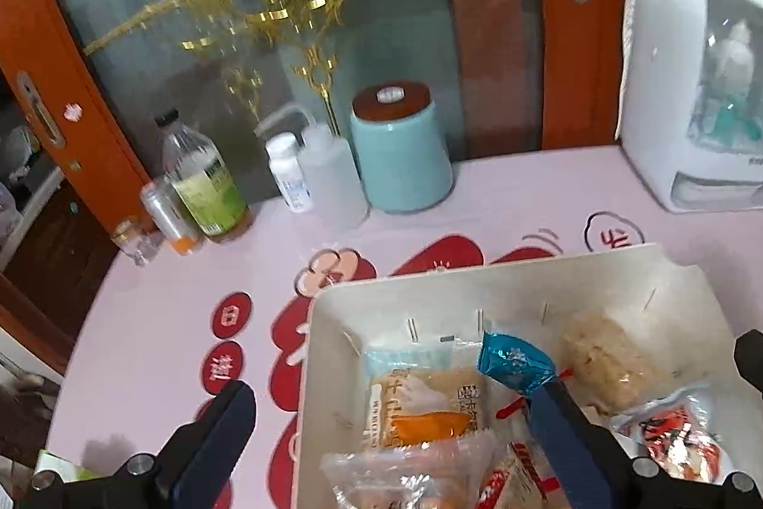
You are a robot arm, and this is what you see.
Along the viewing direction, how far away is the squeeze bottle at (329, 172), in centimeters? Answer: 40.7 centimeters
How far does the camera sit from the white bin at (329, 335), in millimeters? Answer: 297 millimeters
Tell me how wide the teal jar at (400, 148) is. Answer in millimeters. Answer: 99 millimeters
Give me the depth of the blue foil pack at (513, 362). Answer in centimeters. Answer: 25.4 centimeters
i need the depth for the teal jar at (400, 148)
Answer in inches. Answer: 15.3 inches
